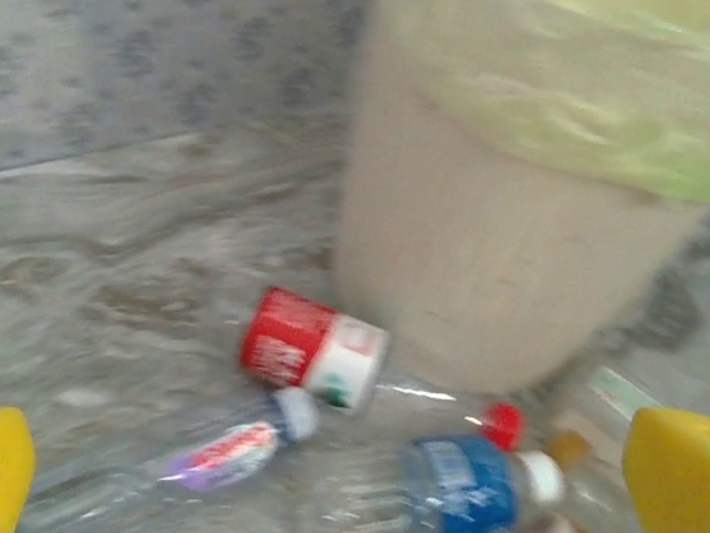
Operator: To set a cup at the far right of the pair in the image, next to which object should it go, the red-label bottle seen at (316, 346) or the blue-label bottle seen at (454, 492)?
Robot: the blue-label bottle
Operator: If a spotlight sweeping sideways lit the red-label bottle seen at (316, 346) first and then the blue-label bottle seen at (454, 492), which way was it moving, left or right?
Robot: right
